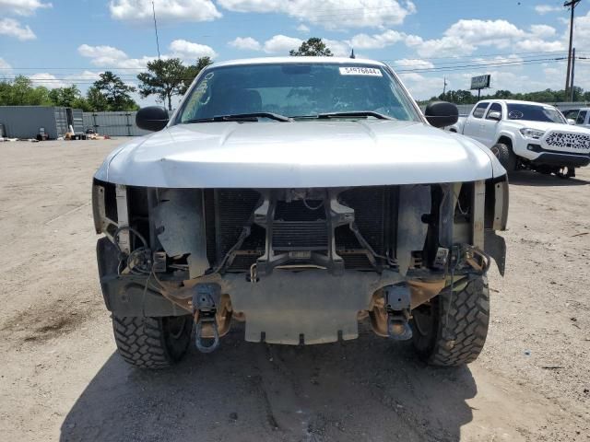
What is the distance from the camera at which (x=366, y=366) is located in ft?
10.2

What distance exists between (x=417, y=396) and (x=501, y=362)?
29.6 inches

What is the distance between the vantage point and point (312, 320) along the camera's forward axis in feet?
7.41

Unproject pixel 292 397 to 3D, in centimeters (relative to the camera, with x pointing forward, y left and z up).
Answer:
(277, 1, -97)

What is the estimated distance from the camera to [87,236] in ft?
21.0

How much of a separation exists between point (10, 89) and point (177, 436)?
2742 inches

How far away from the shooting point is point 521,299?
13.8ft

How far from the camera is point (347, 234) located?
2412 millimetres

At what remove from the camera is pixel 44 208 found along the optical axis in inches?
324

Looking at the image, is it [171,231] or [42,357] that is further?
[42,357]

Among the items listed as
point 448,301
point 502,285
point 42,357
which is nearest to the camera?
point 448,301

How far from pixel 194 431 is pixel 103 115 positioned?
43569mm

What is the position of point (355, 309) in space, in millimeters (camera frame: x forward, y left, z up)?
(2229, -267, -393)

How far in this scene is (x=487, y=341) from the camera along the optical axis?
3.45m

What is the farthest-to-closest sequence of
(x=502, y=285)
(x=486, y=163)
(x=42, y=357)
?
(x=502, y=285)
(x=42, y=357)
(x=486, y=163)

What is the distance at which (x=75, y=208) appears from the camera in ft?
26.9

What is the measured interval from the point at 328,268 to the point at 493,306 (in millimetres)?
2429

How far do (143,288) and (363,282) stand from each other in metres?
1.02

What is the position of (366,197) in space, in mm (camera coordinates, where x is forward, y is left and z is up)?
(2404, -340, 112)

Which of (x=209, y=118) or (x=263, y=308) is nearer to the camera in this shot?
(x=263, y=308)

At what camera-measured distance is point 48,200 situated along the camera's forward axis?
9.00 m

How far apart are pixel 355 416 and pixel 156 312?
1.14 m

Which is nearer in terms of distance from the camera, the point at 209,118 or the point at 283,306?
the point at 283,306
